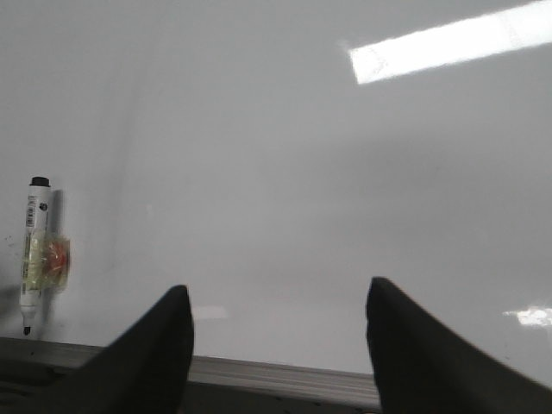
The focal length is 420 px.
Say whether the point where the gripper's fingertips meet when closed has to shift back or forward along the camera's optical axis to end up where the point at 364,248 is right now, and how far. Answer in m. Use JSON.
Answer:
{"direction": "forward", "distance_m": 0.164}

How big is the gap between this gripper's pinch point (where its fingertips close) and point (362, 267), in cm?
17.3

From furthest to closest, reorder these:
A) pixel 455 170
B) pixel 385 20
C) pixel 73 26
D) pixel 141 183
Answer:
pixel 73 26
pixel 141 183
pixel 385 20
pixel 455 170

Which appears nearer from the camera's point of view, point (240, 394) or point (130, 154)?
point (240, 394)

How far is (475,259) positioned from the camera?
258mm

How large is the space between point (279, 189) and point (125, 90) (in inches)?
6.58

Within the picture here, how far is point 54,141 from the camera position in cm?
38.9

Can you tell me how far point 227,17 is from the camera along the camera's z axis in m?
0.333

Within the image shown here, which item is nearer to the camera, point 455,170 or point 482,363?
point 482,363

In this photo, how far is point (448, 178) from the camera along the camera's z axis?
10.53 inches

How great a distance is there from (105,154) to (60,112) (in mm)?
68

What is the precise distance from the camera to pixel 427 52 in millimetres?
279

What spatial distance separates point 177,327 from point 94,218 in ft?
0.977

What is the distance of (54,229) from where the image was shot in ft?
1.245

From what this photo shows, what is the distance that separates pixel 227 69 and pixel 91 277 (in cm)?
20.7

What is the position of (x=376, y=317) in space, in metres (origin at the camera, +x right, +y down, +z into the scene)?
(0.024, 0.030, 0.106)

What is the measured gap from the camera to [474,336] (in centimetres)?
25.6

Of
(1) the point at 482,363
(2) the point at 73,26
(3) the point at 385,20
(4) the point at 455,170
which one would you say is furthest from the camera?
(2) the point at 73,26

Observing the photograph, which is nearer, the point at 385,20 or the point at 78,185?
the point at 385,20

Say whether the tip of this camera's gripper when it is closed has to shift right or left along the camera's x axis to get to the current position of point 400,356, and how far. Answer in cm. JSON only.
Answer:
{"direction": "right", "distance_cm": 2.5}

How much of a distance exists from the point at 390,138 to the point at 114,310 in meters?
0.256

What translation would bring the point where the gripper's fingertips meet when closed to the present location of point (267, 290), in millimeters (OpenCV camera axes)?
(-9, 34, 186)

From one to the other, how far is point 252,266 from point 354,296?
0.252 ft

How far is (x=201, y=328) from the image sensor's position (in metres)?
0.320

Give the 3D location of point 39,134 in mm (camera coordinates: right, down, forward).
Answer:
(-224, -59, 397)

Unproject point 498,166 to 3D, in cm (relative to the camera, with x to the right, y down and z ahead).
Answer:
(13.3, -1.9, 25.9)

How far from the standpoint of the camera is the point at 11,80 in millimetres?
416
